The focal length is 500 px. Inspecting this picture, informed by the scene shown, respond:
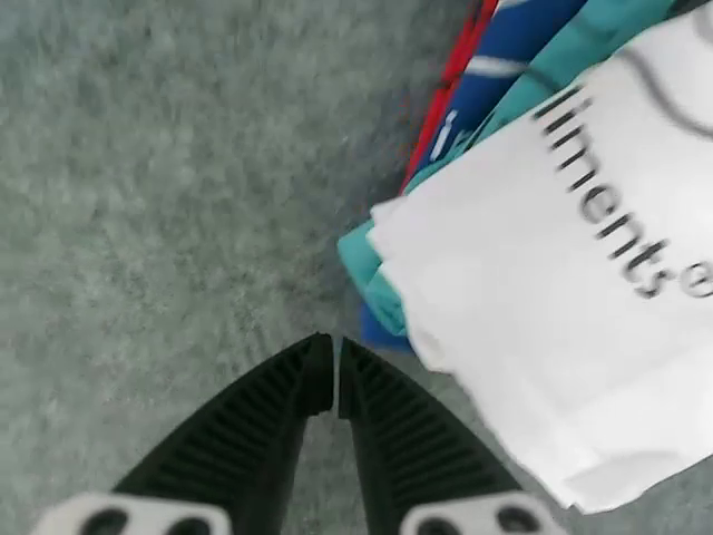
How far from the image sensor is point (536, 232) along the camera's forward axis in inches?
6.71

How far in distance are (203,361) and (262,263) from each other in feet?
0.192

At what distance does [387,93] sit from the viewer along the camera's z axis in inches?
8.25

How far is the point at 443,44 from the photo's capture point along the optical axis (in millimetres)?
206

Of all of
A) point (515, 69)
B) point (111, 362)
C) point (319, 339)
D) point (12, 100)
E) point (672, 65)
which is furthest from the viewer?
point (111, 362)

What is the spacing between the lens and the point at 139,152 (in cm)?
21.5

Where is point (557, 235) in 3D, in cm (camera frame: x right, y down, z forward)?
(6.5, -1.1, 17.1)

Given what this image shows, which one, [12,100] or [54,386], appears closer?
[12,100]

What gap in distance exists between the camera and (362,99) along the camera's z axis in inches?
8.28

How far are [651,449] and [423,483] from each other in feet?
0.460

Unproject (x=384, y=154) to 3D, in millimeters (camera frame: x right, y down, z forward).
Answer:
(7, -49, 218)

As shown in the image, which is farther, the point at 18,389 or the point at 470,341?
the point at 18,389

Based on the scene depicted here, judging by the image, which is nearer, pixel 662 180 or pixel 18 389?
pixel 662 180

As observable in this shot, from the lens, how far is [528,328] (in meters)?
0.175

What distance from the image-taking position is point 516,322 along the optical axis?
6.86 inches

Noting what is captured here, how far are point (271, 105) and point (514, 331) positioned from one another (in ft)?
0.436

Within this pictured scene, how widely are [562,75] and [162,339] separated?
0.672ft

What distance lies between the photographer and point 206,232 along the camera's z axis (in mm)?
226

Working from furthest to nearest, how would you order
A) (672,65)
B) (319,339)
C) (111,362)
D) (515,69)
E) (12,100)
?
(111,362)
(12,100)
(515,69)
(672,65)
(319,339)

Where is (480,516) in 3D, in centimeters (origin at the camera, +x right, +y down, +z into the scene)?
(1.6, 3.6, 7.4)

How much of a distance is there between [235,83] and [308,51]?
1.28 inches

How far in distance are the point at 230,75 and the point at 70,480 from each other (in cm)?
22.1

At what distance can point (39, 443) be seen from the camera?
25.6 cm
